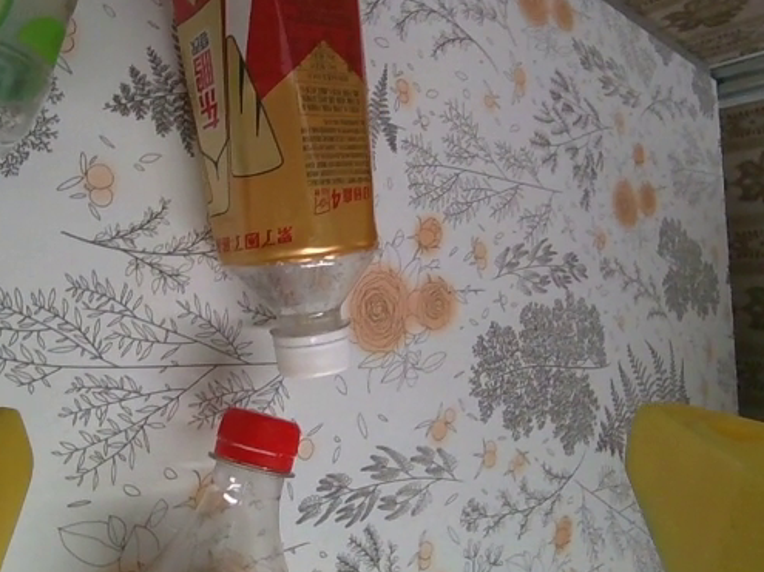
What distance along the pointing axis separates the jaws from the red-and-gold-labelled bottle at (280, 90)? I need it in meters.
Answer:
0.139 meters
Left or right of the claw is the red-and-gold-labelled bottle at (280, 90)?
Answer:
left
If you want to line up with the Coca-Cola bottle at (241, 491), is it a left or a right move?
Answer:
left
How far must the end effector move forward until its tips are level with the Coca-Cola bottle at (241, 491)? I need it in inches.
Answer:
4.0 inches
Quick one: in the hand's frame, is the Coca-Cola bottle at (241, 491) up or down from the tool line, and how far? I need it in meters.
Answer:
0.139 meters down
